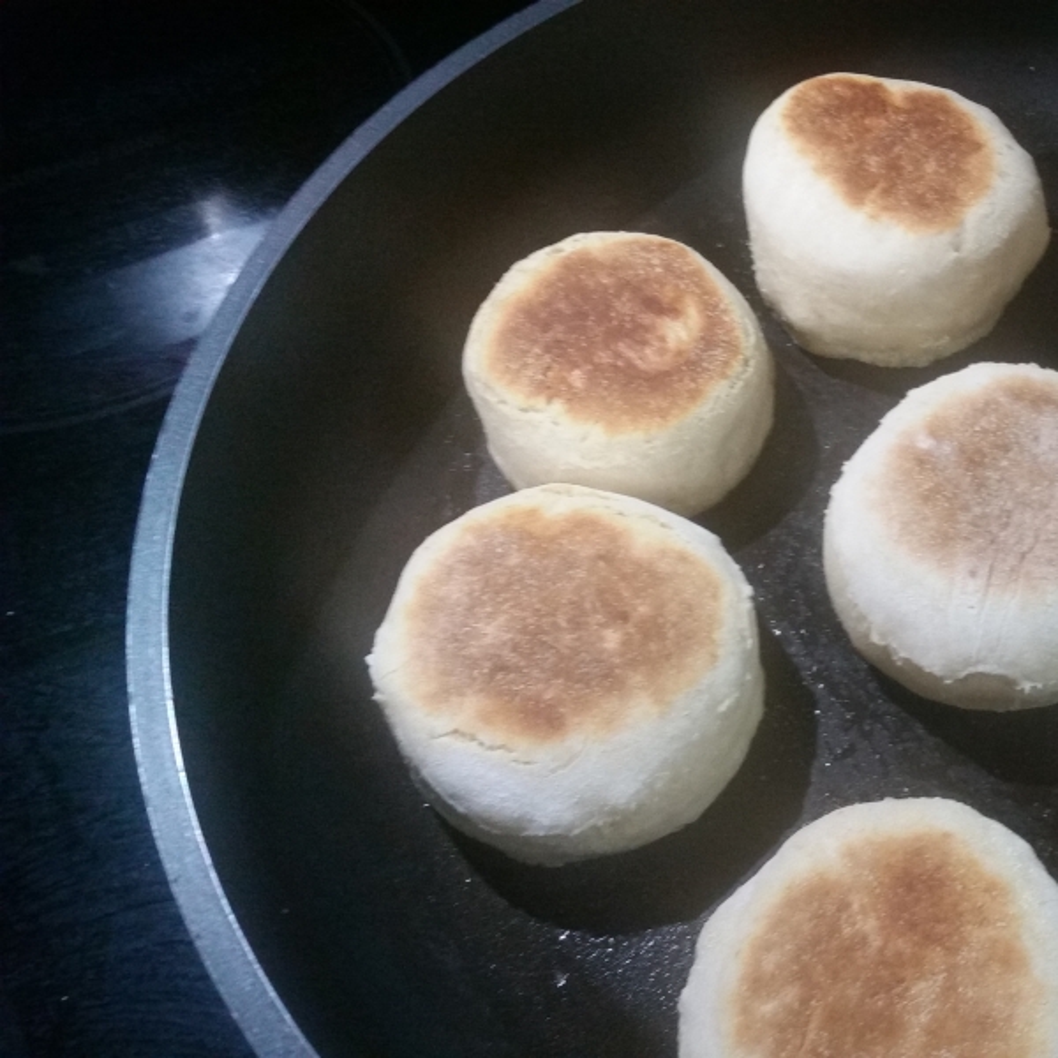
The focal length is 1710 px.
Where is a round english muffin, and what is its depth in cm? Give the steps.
Location: (570, 672)
Edges: (369, 665), (760, 679)
Apparent size = sqrt((760 - 369)^2 + (679 - 665)^2) = 391 px
Actual size ≈ 7.5 cm
Distance from the camera = focal length * actual size / apparent size = 1710 * 7.5 / 391 = 32.8 cm
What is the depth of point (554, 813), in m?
0.319
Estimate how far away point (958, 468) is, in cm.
34.0
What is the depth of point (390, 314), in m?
0.385
